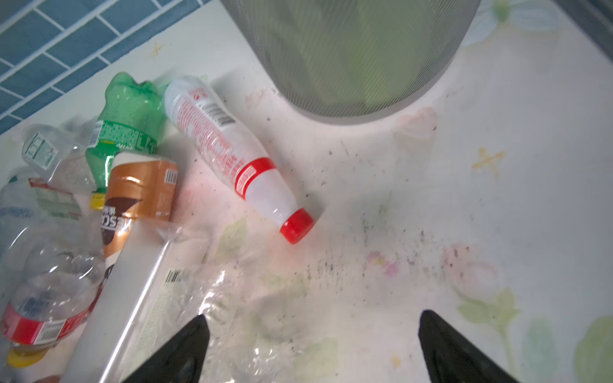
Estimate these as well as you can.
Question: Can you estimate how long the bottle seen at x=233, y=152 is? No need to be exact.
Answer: I'd say 8 in.

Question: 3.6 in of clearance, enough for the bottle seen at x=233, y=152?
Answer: Yes

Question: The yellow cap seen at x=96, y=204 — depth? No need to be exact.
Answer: The yellow cap seen at x=96, y=204 sits about 10 in away.

